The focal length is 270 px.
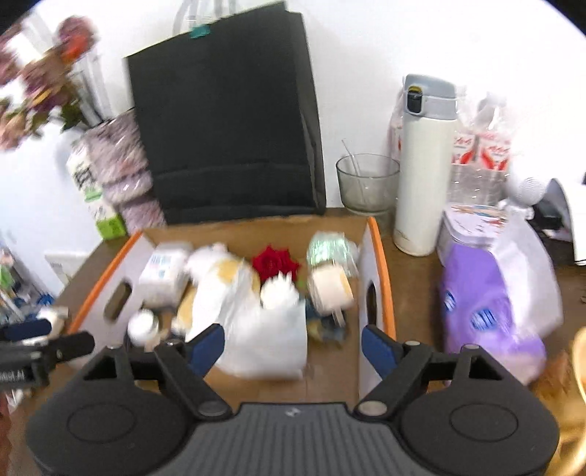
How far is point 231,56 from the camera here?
0.787 ft

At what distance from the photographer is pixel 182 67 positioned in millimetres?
256

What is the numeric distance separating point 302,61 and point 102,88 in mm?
311

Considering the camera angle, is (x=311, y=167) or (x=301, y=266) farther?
(x=301, y=266)

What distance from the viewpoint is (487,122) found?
28.6 centimetres

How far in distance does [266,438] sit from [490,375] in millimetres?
73

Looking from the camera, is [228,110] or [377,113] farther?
[377,113]

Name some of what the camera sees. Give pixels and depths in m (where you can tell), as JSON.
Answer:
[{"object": "white plastic bag", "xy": [264, 329], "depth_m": 0.252}, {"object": "glass", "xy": [366, 182]}, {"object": "white flask", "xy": [425, 164], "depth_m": 0.264}, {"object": "orange-rimmed cardboard box", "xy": [379, 252], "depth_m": 0.258}, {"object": "purple tissue pack", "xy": [482, 304], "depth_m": 0.195}]

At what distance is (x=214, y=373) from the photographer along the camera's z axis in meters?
0.259

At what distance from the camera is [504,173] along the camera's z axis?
0.312 meters

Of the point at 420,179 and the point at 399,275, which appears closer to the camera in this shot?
the point at 420,179

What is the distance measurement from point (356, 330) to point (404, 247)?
5.73 inches

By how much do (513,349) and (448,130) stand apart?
0.222 m

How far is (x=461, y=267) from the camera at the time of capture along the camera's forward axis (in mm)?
237

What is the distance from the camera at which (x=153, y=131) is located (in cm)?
31.8

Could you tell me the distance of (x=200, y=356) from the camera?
10.6cm

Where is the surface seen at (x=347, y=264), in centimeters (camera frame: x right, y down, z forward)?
(5.6, 0.1, 28.9)

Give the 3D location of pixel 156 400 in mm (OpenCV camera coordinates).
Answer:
(-33, 33, 54)
